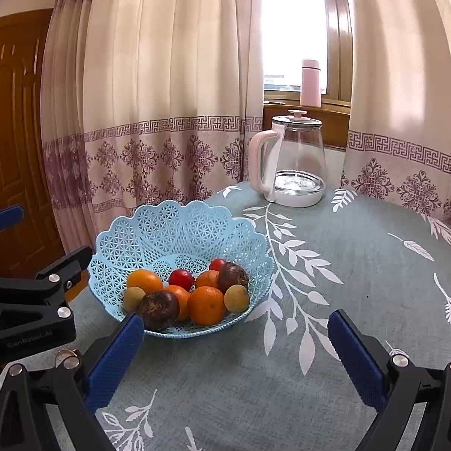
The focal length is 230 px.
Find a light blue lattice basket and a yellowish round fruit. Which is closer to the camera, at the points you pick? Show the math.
Light blue lattice basket: at (165, 237), depth: about 33.0 cm
Yellowish round fruit: at (236, 298), depth: about 21.5 cm
Depths: 21.5 < 33.0
Closer to the camera: yellowish round fruit
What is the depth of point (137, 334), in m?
0.103
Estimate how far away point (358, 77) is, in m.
0.397
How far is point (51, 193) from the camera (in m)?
1.118
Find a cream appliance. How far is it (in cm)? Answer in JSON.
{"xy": [290, 155], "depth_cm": 45.6}
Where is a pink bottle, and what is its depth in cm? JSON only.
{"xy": [309, 88], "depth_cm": 54.5}
